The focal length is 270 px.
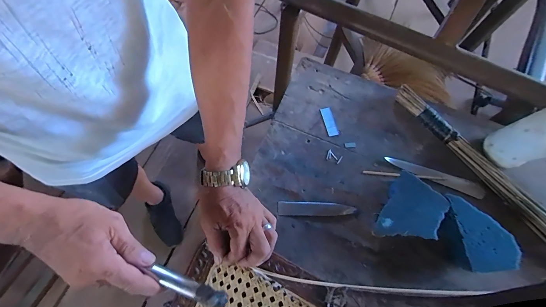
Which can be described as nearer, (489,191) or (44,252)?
(44,252)

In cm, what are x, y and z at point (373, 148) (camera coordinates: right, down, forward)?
(19.0, -1.0, 51.7)

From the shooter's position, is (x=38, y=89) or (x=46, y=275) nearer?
(x=38, y=89)

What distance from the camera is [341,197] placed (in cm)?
47.7

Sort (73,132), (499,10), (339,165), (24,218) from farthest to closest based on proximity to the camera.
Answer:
(499,10) → (339,165) → (73,132) → (24,218)

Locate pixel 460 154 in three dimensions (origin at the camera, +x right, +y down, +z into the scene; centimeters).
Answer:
(34.1, 0.2, 50.3)

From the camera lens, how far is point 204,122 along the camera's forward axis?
1.201ft

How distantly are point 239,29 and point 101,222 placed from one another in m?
0.259

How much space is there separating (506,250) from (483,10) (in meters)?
1.015

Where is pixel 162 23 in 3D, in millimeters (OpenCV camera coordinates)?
(-175, -205, 417)

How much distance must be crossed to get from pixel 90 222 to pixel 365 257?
401 mm

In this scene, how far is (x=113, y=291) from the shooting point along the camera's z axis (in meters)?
1.060

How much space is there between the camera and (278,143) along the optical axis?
507mm

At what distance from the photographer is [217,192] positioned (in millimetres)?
376

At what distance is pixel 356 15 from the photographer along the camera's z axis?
1.865 ft

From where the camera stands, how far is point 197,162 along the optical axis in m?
1.186

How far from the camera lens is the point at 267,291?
388mm

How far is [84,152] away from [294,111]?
0.372 m

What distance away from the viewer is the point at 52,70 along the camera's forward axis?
0.777ft

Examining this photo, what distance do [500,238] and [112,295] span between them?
127.0 centimetres

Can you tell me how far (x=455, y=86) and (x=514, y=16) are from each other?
673 mm

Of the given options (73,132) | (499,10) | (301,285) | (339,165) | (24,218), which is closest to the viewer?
(24,218)
